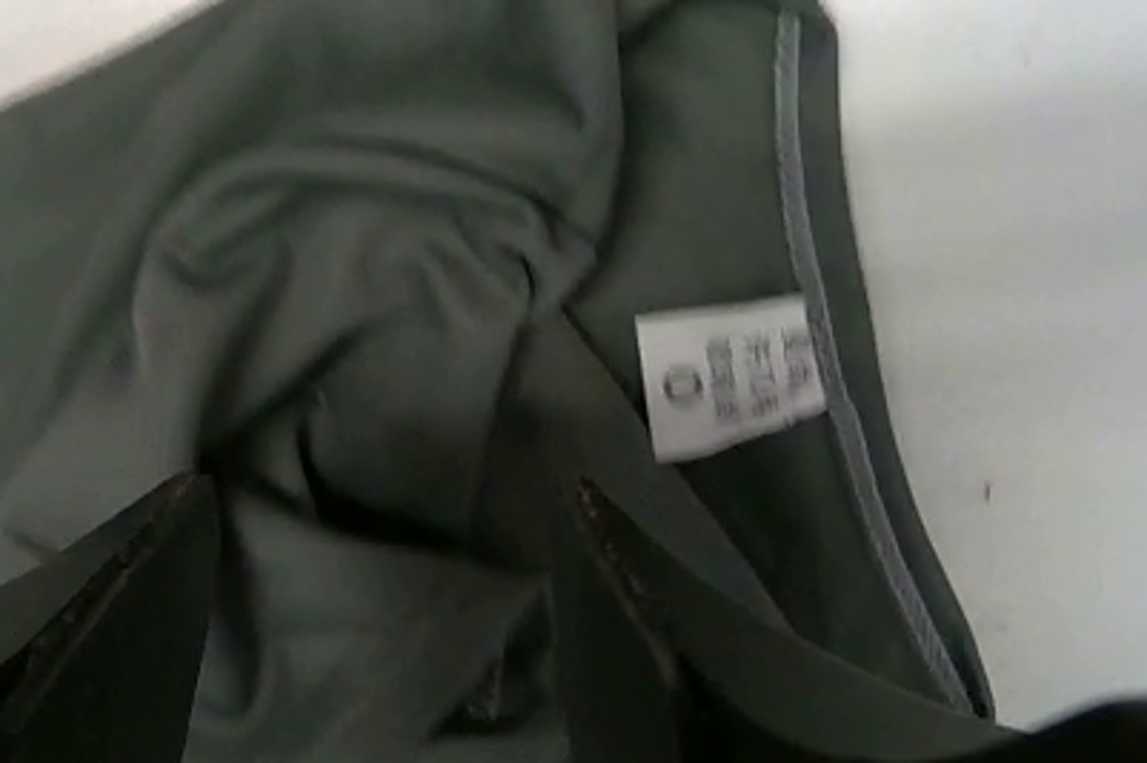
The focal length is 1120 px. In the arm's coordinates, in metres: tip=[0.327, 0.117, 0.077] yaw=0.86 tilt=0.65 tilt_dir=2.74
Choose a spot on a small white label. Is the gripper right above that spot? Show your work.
Small white label: at (730, 372)
Where the gripper would land: (469, 386)
Error right in the image ≈ 0.046 m
Error up in the image ≈ 0.004 m
Image right, in the arm's axes = (cos(yaw), sin(yaw)) = (cos(0.86), sin(0.86)) = (0.652, 0.758)
Image up, in the arm's axes = (-sin(yaw), cos(yaw)) = (-0.758, 0.652)
Move = error right * image right + error up * image up = 0.046 * (0.652, 0.758) + 0.004 * (-0.758, 0.652) = (0.027, 0.037) m
Target = tip + move = (0.327, 0.117) + (0.027, 0.037) = (0.354, 0.154) m
Distance to move = sqrt(0.027^2 + 0.037^2) = 0.046 m
Lined up (within 0.02 m)? 0.046 >= 0.02, so no
